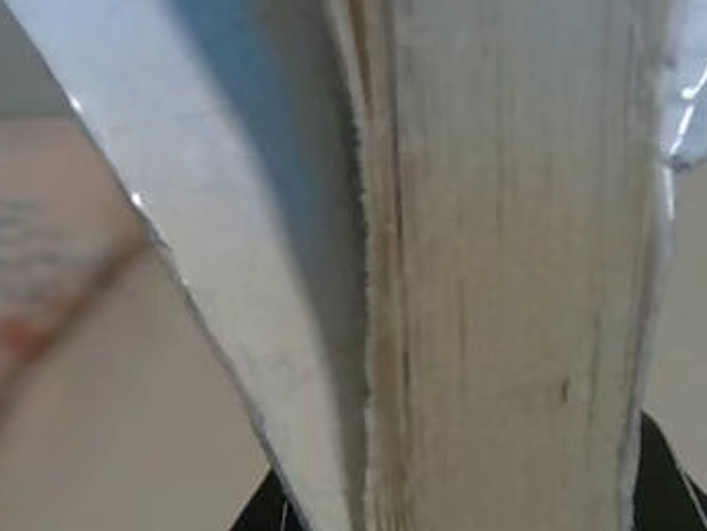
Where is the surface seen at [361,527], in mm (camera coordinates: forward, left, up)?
(61, -1, -20)

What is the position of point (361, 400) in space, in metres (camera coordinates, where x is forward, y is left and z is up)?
(0.061, -0.001, -0.010)

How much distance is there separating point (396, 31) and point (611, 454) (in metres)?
0.034

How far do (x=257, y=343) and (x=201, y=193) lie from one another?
0.038 feet

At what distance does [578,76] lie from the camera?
2.27 inches

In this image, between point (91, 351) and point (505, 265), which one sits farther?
point (91, 351)

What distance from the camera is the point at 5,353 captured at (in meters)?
0.693

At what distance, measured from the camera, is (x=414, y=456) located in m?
0.060

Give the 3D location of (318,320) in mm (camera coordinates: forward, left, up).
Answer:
(62, 3, -4)

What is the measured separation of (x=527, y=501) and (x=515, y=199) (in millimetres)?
22

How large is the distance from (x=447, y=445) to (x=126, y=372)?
0.714m

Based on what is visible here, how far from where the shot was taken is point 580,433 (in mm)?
60

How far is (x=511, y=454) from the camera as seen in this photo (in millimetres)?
60

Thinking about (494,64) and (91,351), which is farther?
(91,351)

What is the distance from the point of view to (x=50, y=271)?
0.738 metres

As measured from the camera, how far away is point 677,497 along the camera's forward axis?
72 millimetres

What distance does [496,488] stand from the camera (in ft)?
0.196

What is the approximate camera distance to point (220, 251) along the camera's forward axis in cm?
6.1
